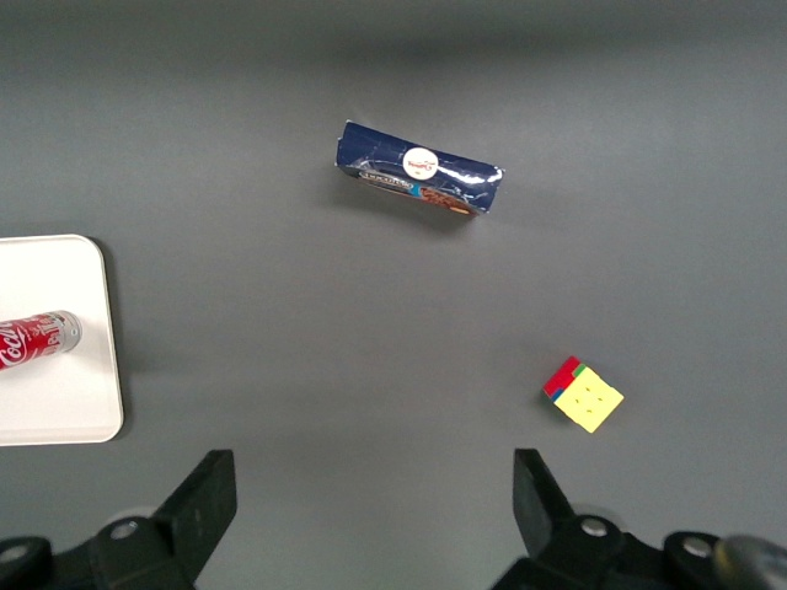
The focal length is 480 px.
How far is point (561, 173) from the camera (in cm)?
55.6
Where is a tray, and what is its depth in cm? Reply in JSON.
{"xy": [62, 398], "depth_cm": 60.8}
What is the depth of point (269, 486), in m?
0.61
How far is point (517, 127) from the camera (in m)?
0.55
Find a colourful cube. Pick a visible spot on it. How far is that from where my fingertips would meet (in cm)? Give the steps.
Where the fingertips would meet: at (369, 458), depth: about 15.5 cm
Colourful cube: at (574, 387), depth: about 53.0 cm
Forward = object depth - fingertip depth = 53.0 - 15.5 = 37.5 cm
Right of the fingertips: about 20.7 cm
Down from the fingertips: about 5.0 cm
Distance = sqrt(forward^2 + right^2 + down^2) = sqrt(37.5^2 + 20.7^2 + 5.0^2) = 43.1 cm
